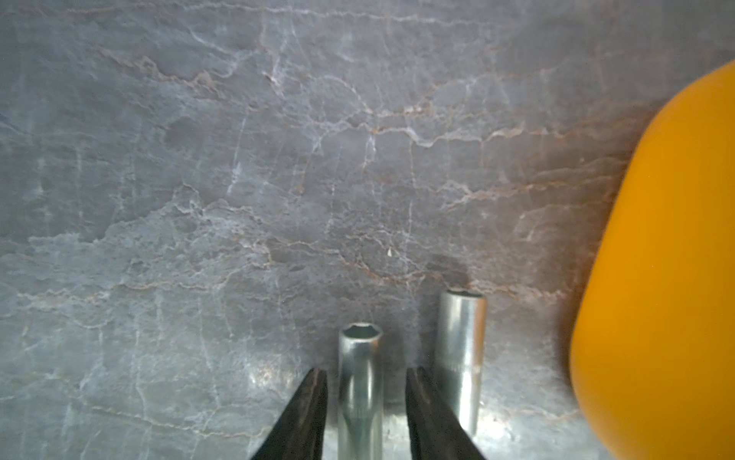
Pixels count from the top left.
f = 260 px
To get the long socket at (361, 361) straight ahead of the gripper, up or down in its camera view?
up

